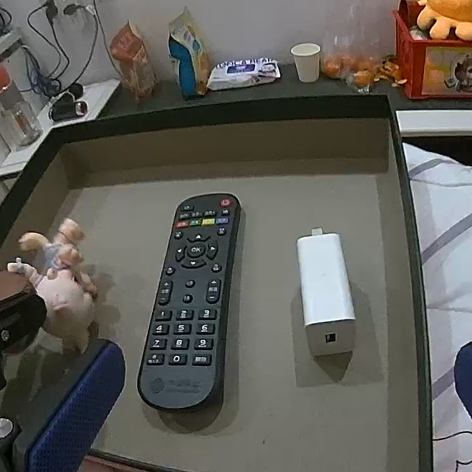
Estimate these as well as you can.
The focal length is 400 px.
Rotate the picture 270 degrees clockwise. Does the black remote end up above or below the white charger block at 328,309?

Below

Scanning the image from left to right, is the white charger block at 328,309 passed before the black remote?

No

